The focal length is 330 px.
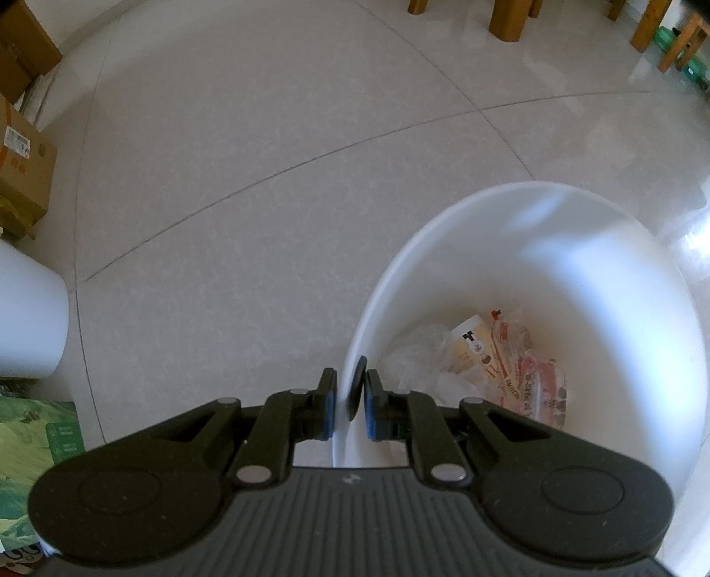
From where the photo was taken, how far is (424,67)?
475 millimetres

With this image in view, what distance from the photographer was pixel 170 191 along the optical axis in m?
0.423

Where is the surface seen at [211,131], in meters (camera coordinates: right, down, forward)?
(-0.231, -0.286, 0.449)

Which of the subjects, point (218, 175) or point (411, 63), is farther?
point (411, 63)

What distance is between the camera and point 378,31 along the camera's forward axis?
0.511 m

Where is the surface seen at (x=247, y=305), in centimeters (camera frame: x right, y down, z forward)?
(-12.4, -0.2, 37.7)

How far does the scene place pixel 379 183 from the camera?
1.354 ft

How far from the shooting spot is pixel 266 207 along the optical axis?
408mm

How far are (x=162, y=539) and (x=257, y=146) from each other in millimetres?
496

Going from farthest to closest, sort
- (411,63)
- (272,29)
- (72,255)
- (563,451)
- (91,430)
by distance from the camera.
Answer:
(272,29)
(411,63)
(72,255)
(91,430)
(563,451)

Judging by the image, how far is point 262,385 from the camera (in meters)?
0.355

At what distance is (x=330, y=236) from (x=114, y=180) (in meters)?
0.416

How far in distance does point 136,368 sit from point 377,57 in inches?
25.46

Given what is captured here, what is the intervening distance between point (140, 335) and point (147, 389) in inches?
2.87

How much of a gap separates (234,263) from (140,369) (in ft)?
0.618

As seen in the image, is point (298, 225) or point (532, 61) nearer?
point (298, 225)

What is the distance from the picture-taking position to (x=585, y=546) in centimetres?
3.3

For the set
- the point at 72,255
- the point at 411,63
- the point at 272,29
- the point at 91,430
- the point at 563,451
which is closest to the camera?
the point at 563,451

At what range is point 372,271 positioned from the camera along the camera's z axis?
383 millimetres

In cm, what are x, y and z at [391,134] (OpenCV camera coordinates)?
(5.6, -25.1, 43.4)

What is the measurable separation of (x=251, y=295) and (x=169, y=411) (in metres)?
0.180

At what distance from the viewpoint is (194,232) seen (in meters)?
0.403

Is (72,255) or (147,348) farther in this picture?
(72,255)
